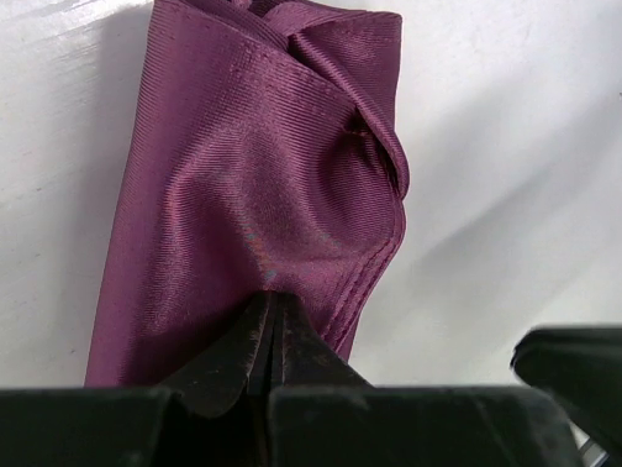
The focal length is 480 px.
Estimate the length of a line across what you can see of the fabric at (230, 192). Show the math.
Real size: about 8.1 cm
Endpoints: (125, 173), (404, 225)
Size in the image = sqrt((404 - 125)^2 + (225 - 173)^2) = 284 px
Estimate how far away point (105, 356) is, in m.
0.119
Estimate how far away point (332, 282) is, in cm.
14.5
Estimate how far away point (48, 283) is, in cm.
11.9
